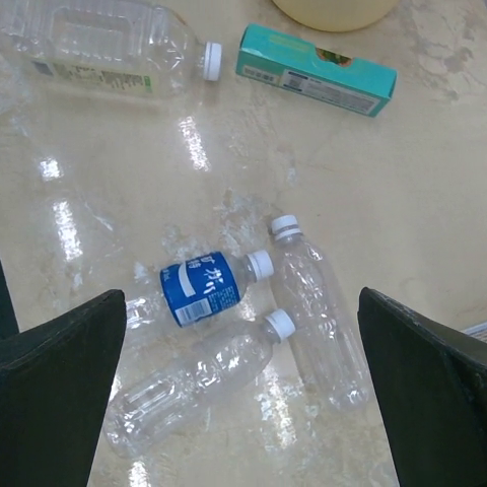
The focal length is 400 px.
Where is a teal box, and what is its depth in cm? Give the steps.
Location: (274, 58)
Edges: (240, 47), (391, 96)
Size in the image = sqrt((391 - 240)^2 + (96 - 47)^2) = 159 px
True size ≈ 18.4 cm
Distance from the camera = focal length * true size / size in the image = 400 * 18.4 / 159 = 46.3 cm
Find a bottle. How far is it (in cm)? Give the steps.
Location: (222, 362)
Edges: (108, 437), (289, 318)
Size in the image = sqrt((289 - 108)^2 + (437 - 318)^2) = 217 px
True size ≈ 22.6 cm
Distance from the camera = focal length * true size / size in the image = 400 * 22.6 / 217 = 41.7 cm
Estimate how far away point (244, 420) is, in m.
0.440
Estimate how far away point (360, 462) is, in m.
0.448
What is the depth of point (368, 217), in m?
0.492
